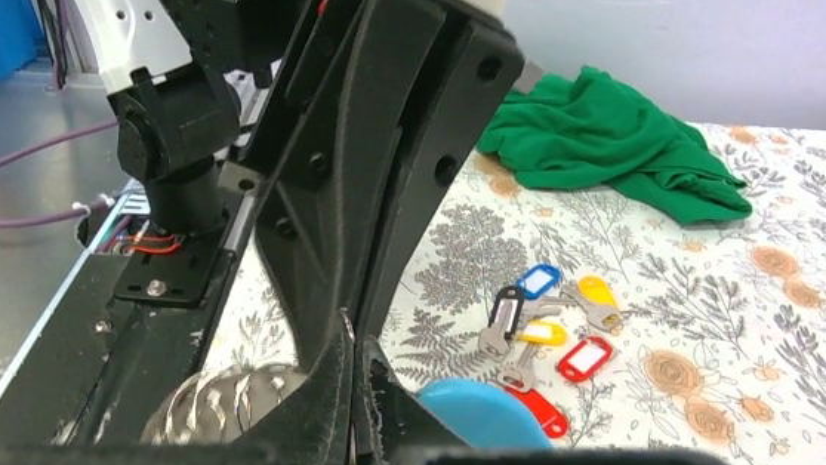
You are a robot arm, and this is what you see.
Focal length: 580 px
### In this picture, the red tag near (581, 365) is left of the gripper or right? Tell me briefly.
It's right for the red tag near (581, 365).

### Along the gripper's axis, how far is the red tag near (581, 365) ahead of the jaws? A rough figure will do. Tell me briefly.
About 14 cm along the axis.

